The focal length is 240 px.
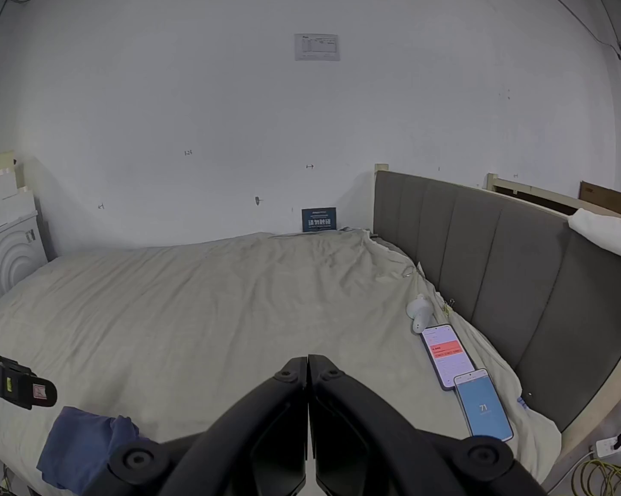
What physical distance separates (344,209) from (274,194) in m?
0.365

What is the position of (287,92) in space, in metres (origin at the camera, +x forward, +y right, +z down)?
(1.024, -0.110, -0.749)

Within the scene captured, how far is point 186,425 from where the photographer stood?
0.298 m

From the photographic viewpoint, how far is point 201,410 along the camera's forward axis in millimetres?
330

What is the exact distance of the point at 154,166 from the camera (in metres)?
1.063

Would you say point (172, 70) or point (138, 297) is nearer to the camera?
point (138, 297)

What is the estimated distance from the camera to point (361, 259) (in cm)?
82.7

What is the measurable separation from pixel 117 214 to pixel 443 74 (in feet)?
6.659

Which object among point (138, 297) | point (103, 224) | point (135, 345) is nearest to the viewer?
point (135, 345)

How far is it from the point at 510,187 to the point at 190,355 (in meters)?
1.693

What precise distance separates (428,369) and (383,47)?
1.415 metres

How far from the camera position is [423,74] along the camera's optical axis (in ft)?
3.351

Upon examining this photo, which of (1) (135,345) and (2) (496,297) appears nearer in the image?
(2) (496,297)

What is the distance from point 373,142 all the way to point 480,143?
2.396ft

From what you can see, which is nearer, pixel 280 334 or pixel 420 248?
pixel 280 334

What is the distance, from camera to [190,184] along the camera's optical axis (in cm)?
112.3

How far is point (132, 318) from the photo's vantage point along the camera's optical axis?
54.3 cm

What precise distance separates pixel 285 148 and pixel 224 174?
0.324 m

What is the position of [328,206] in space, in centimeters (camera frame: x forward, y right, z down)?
(124.3, 9.3, -21.2)

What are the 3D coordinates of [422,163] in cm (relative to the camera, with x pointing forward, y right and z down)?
(120.2, 61.7, -46.7)

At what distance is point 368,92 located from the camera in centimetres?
105.2

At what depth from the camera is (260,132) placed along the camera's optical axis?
1.080 metres

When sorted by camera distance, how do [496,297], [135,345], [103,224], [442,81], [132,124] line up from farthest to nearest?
[103,224], [442,81], [132,124], [135,345], [496,297]
